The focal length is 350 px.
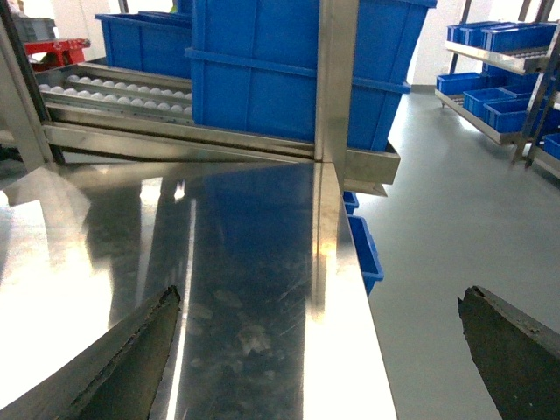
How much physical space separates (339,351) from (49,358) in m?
0.272

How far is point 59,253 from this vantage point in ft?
1.534

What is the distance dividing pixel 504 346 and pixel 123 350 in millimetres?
86

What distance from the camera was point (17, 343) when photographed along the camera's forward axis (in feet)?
1.112

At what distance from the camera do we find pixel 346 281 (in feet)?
1.386

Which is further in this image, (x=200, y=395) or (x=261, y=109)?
(x=261, y=109)

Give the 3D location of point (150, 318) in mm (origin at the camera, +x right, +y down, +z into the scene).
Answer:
(-32, 24, 82)

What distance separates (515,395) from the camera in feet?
0.268

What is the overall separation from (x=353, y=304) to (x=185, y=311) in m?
0.184

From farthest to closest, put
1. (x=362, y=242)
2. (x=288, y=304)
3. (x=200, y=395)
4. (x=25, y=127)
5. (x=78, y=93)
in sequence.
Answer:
(x=362, y=242)
(x=78, y=93)
(x=25, y=127)
(x=288, y=304)
(x=200, y=395)

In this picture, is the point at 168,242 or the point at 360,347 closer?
the point at 360,347

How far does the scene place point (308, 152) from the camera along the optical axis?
782 mm

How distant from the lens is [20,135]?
2.401ft

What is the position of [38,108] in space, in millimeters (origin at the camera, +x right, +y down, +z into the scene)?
(-510, -226, 719)

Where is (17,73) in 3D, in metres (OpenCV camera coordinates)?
(-0.515, -0.278, 0.672)

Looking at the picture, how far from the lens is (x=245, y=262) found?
1.499ft

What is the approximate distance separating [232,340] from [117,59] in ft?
3.856

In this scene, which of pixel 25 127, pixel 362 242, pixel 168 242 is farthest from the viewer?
pixel 362 242

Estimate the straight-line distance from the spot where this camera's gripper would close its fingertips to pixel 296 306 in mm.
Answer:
295

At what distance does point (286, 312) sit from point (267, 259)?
0.330 ft

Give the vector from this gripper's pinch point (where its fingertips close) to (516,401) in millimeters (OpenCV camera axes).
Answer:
(45, 20, -20)

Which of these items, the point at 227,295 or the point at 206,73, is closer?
the point at 227,295

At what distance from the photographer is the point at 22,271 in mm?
433

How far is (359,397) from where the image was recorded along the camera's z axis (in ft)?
0.957

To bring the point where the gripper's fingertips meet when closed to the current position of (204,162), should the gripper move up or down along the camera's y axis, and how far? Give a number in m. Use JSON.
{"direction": "up", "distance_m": 0.145}

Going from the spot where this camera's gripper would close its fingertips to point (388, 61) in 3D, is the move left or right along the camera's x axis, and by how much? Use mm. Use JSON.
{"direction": "right", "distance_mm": 201}

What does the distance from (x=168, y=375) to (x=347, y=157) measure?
61.3 centimetres
